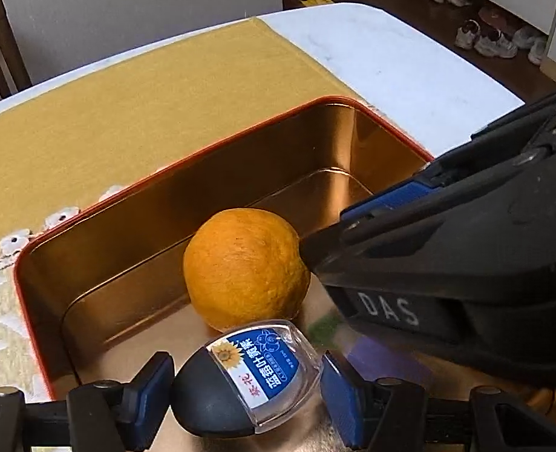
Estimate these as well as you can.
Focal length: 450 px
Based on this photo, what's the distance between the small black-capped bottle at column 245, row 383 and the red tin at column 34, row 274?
about 10.7 cm
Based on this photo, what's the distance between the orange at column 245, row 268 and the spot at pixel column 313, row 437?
about 7.8 cm
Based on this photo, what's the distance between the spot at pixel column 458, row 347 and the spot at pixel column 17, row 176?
about 31.3 cm
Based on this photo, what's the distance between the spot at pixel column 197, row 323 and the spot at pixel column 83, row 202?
about 12.1 cm
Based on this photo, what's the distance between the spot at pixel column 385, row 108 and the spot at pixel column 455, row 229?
about 26.8 cm
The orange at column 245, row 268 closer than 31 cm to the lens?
yep
